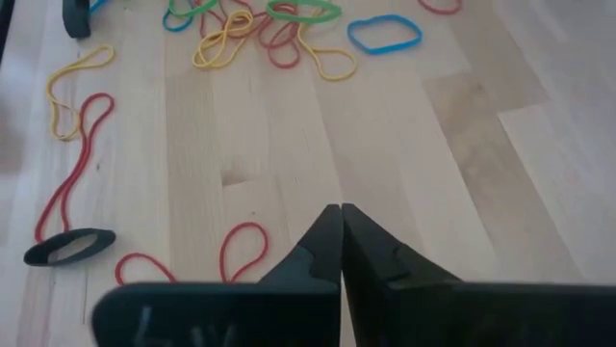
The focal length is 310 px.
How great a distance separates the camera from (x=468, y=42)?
0.287 m

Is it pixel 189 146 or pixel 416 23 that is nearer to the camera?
pixel 189 146

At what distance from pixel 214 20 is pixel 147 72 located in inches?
3.49

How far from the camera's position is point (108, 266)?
242 millimetres

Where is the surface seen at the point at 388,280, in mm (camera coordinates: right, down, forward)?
(16, 21, 60)

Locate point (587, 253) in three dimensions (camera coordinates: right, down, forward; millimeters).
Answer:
(192, 56, 211)

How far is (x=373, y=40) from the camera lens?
299mm

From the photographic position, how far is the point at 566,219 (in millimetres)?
221

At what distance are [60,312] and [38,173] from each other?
0.130 metres

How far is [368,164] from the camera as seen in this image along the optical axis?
0.827ft

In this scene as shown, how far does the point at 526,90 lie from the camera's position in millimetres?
263

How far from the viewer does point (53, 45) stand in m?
0.343

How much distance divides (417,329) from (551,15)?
363 mm

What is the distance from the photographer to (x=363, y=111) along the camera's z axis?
27.1cm

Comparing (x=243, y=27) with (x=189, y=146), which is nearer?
(x=189, y=146)

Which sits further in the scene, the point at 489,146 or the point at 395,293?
the point at 489,146

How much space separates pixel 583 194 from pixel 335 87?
208 millimetres

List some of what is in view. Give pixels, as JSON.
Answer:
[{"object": "thick black band", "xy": [69, 247]}]
